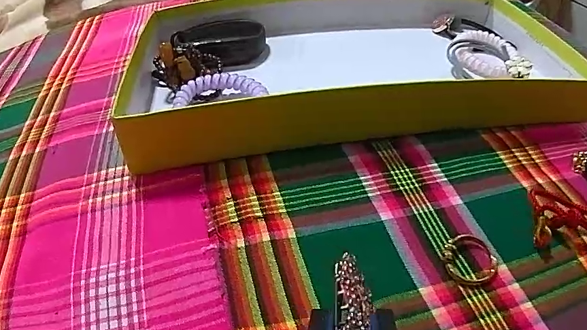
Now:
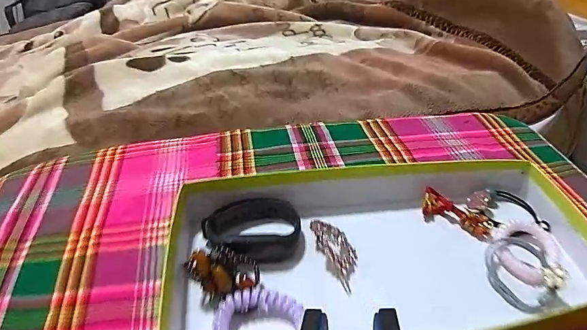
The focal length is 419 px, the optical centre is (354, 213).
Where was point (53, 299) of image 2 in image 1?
[25, 126]
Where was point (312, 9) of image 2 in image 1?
out of view
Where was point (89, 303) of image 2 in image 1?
[59, 120]
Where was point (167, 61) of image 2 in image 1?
out of view
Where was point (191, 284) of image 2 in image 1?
[157, 87]
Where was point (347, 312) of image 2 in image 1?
hidden
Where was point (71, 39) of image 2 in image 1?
out of view
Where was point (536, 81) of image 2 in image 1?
out of view
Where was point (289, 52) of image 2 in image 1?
out of view
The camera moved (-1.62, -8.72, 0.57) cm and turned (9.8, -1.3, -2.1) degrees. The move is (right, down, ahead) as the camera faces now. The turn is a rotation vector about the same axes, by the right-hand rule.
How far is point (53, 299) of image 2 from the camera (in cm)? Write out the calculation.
In image 1: (25, 126)
Lens distortion: too large to triangulate
Depth ≈ 22.0 cm
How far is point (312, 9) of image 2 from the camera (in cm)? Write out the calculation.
In image 1: out of view, so can't triangulate
Depth ≈ 110.1 cm
